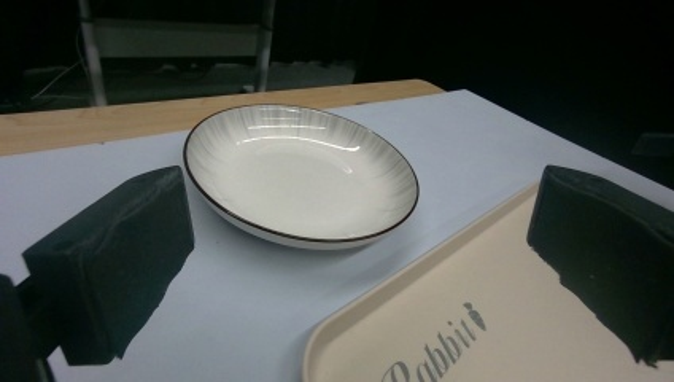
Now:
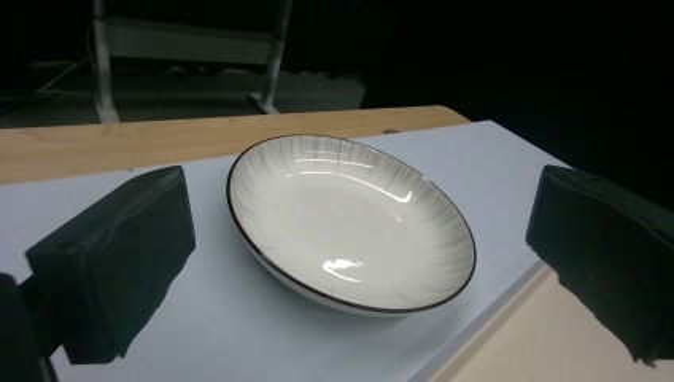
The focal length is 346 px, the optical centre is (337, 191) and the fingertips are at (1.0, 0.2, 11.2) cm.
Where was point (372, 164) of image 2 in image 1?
[329, 128]
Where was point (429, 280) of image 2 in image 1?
[376, 223]
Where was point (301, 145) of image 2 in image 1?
[261, 114]
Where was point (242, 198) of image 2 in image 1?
[202, 160]
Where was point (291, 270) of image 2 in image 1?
[246, 217]
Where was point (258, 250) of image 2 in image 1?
[215, 202]
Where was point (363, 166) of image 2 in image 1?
[322, 130]
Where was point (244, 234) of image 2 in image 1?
[200, 189]
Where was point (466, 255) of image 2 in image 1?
[410, 199]
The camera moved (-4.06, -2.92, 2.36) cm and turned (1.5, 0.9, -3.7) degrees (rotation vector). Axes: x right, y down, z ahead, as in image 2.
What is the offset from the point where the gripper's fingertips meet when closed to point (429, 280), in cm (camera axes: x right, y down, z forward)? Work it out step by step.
Match in image 1: (376, 223)
Lens distortion: small
Without the rotation = (376, 223) rotated by (-1.5, -0.9, 3.7) degrees = (368, 234)
Parallax in x = 368 − 429 = -61 px
Pixels from centre = 368 − 337 = 31 px
Depth = (focal length × move right − pixels from centre × move ahead) / parallax = (346 × (-4.06) − 31 × 2.36) / (-61) = (-1404.76 − 73.16) / (-61) = -1477.92 / (-61) = 24.2 cm
Right of the camera = (x − centre x) × depth / focal length = (429 − 337) × 24.2 / 346 = 6.4 cm
Down from the camera = (y − centre y) × depth / focal length = (280 − 191) × 24.2 / 346 = 6.2 cm
Offset = (right, down, depth) − fingertips = (6.4, 6.2, 24.2) − (1.0, 0.2, 11.2) = (5.4, 6.0, 13.0) cm
Would the fingertips close on that exact spot? no
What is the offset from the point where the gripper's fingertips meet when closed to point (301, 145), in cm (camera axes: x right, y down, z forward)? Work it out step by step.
Match in image 1: (261, 114)
Lens distortion: small
Without the rotation = (261, 114) rotated by (-1.5, -0.9, 3.7) degrees = (261, 118)
Parallax in x = 261 − 301 = -40 px
Pixels from centre = 261 − 337 = -76 px
Depth = (focal length × move right − pixels from centre × move ahead) / parallax = (346 × (-4.06) − (-76) × 2.36) / (-40) = (-1404.76 − (-179.36)) / (-40) = -1225.4 / (-40) = 30.6 cm
Right of the camera = (x − centre x) × depth / focal length = (301 − 337) × 30.6 / 346 = -3.2 cm
Down from the camera = (y − centre y) × depth / focal length = (145 − 191) × 30.6 / 346 = -4.1 cm
Offset = (right, down, depth) − fingertips = (-3.2, -4.1, 30.6) − (1.0, 0.2, 11.2) = (-4.2, -4.3, 19.4) cm
Would the fingertips close on that exact spot? no
